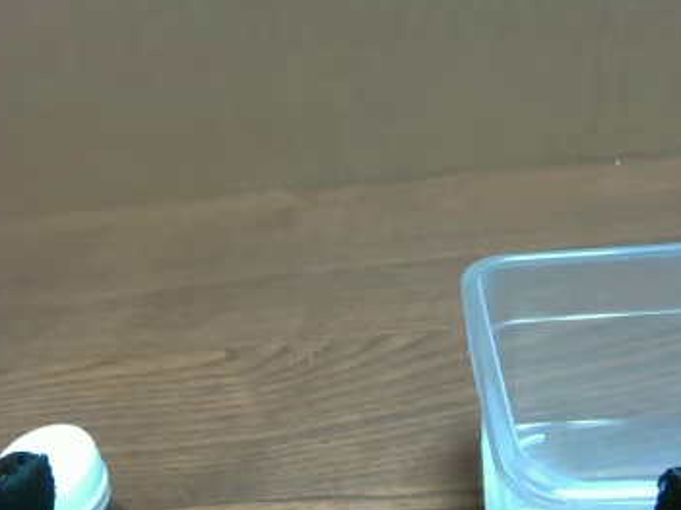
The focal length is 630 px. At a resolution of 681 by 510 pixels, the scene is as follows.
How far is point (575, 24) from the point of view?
54.9cm

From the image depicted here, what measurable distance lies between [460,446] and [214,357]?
0.547 feet

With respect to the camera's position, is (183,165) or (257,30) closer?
(257,30)

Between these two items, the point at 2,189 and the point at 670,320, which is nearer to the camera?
the point at 670,320

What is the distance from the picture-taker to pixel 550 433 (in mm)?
314

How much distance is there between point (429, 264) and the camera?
18.59 inches

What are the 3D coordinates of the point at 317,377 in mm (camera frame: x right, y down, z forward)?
(-14, 72, 373)

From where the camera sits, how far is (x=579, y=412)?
0.314 metres

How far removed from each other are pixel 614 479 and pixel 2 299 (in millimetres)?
447

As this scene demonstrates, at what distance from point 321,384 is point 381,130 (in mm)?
302

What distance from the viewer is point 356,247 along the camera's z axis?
0.509 meters

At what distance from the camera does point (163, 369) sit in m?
0.394

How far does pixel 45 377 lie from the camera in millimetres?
401

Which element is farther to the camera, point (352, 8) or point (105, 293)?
point (352, 8)

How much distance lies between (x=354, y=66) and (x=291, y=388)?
0.318m

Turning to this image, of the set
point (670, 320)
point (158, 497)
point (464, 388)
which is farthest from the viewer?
point (464, 388)

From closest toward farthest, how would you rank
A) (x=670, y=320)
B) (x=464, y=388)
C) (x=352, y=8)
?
(x=670, y=320)
(x=464, y=388)
(x=352, y=8)

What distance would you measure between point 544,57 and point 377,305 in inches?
11.56

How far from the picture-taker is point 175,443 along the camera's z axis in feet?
1.105

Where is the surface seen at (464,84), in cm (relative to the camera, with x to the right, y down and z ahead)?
(11.3, -15.5, 57.3)

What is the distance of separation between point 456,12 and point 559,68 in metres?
0.108

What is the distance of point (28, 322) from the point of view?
46.0 cm

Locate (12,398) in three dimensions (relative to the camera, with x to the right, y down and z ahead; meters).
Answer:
(-0.201, 0.088, 0.385)
